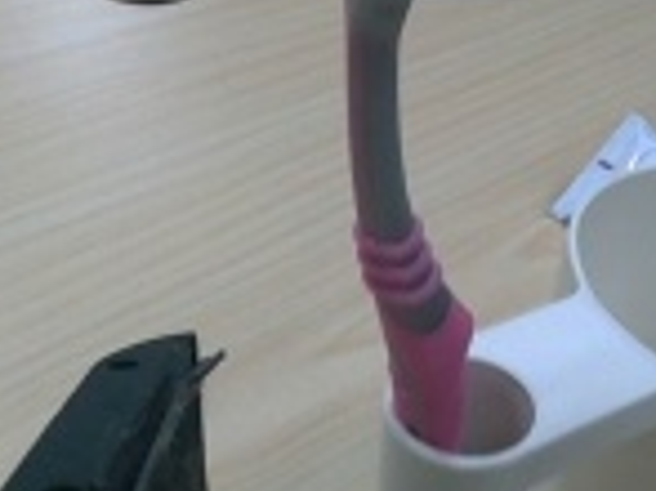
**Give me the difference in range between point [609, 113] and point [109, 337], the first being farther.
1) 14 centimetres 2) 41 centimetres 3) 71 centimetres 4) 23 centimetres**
1

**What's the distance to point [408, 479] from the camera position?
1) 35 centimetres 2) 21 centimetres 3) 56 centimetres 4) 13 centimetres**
4

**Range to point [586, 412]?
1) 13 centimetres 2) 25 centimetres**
1

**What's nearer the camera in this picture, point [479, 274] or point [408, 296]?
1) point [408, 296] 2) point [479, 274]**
1

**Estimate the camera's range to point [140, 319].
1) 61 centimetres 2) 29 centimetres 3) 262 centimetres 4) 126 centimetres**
2

